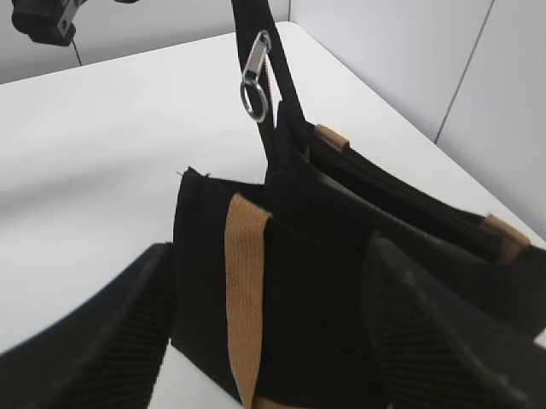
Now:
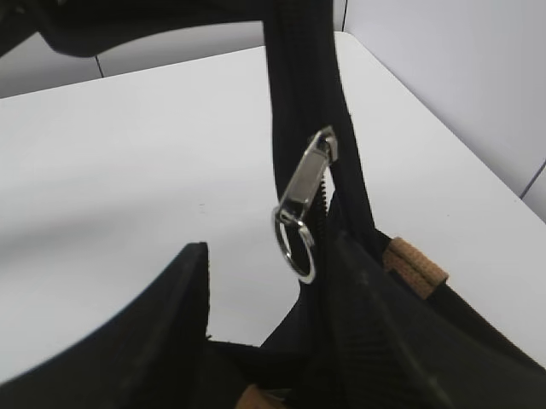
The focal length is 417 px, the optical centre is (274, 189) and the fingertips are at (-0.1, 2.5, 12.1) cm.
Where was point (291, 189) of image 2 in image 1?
[249, 64]
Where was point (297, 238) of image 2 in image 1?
[254, 93]
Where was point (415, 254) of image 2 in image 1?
[330, 132]
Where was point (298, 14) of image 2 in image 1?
out of view
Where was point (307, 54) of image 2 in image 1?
out of view
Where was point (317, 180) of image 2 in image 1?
[261, 60]
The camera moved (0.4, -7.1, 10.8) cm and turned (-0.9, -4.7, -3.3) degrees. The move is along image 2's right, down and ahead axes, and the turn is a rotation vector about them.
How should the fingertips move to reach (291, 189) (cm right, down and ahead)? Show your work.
Same point in image 1: (249, 64)
Lens distortion: small
Without the rotation = (249, 64) rotated by (0.9, 4.7, 3.3) degrees = (291, 57)
Shift in y = 57 - 189 = -132 px
Pixels from centre = 57 - 189 = -132 px
Depth = (focal length * move down - pixels from centre * move ahead) / shift = (417 * (-7.1) - (-132) * 10.8) / (-132) = (-2960.7 - (-1425.6)) / (-132) = -1535.1 / (-132) = 11.6 cm
Right of the camera = (x - centre x) * depth / focal length = (291 - 274) * 11.6 / 417 = 0.5 cm
Down from the camera = (y - centre y) * depth / focal length = (189 - 189) * 11.6 / 417 = 0.0 cm
Offset = (right, down, depth) - fingertips = (0.5, 0.0, 11.6) - (-0.1, 2.5, 12.1) = (0.6, -2.5, -0.5) cm
Between the fingers? no
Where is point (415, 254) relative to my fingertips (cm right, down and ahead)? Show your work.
Same point in image 1: (330, 132)
Lens distortion: small
Without the rotation = (330, 132) rotated by (0.9, 4.7, 3.3) degrees = (369, 129)
Shift in y = 129 - 254 = -125 px
Pixels from centre = 129 - 189 = -60 px
Depth = (focal length * move down - pixels from centre * move ahead) / shift = (417 * (-7.1) - (-60) * 10.8) / (-125) = (-2960.7 - (-648)) / (-125) = -2312.7 / (-125) = 18.5 cm
Right of the camera = (x - centre x) * depth / focal length = (415 - 274) * 18.5 / 417 = 6.3 cm
Down from the camera = (y - centre y) * depth / focal length = (254 - 189) * 18.5 / 417 = 2.9 cm
Offset = (right, down, depth) - fingertips = (6.3, 2.9, 18.5) - (-0.1, 2.5, 12.1) = (6.4, 0.4, 6.4) cm
Between the fingers? no
